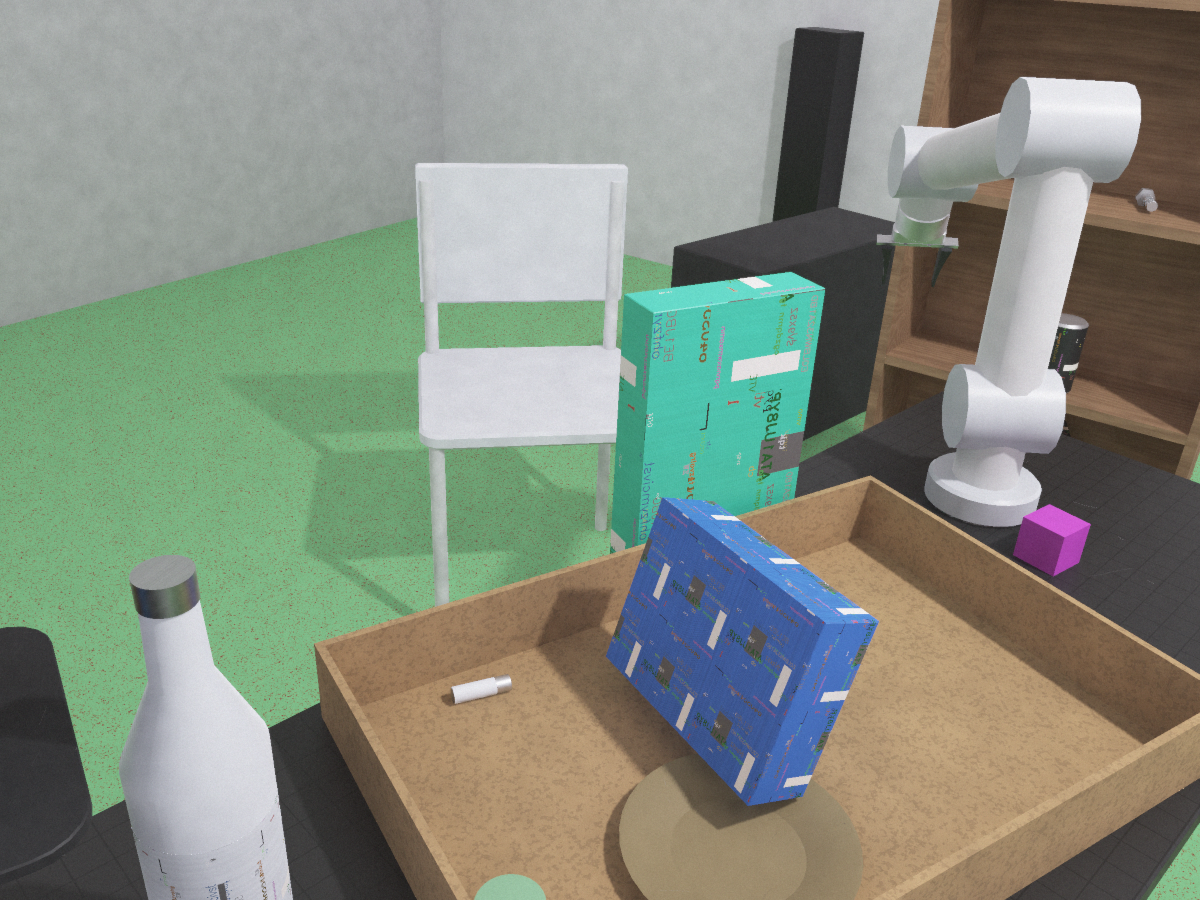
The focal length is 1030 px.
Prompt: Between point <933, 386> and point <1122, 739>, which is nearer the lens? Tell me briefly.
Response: Going with point <1122, 739>.

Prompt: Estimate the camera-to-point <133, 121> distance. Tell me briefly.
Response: I'd estimate 3.570 metres.

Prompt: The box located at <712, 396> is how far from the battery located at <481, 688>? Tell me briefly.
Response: Close to 0.332 metres.

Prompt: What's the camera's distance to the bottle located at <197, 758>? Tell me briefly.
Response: Roughly 0.519 metres.

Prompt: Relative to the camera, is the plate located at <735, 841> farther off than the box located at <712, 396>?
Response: No

